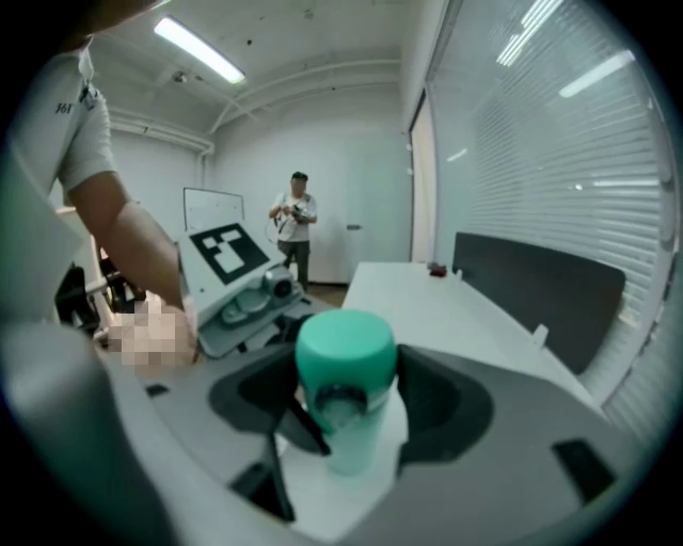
(1) Is a green lid in the frame? Write 1 for yes and 0 for no.
Solution: 1
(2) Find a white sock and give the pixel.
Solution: No white sock in view.
